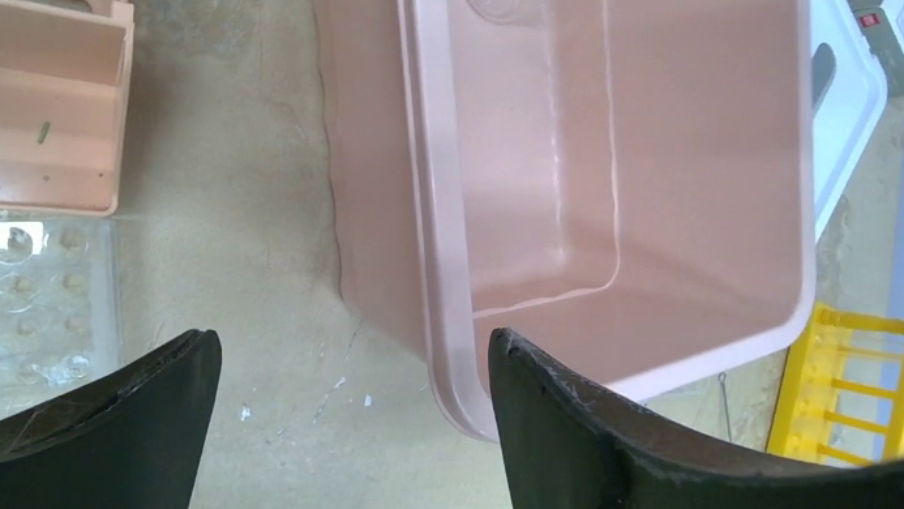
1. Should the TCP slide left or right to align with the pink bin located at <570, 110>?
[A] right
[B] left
[A] right
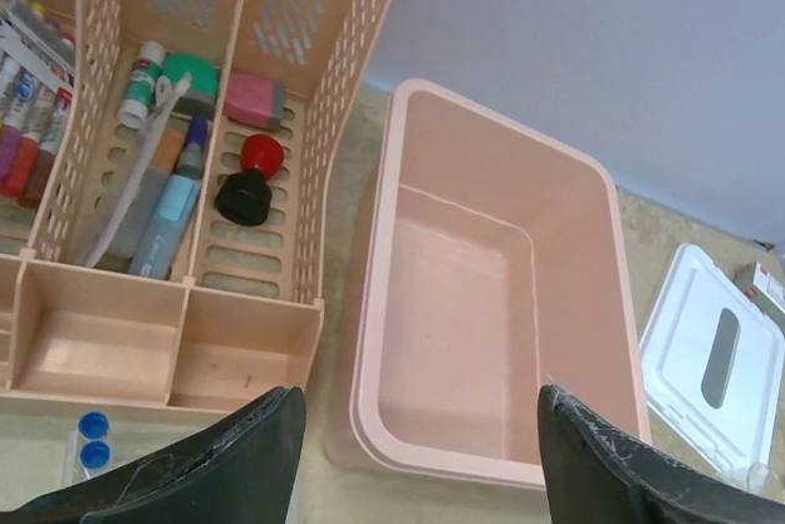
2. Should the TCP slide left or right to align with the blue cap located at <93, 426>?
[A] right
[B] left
[B] left
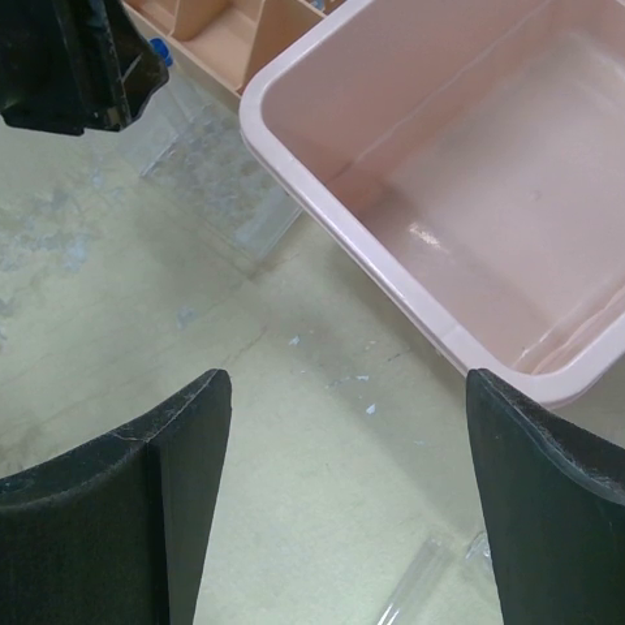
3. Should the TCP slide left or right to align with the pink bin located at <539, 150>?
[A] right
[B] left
[A] right
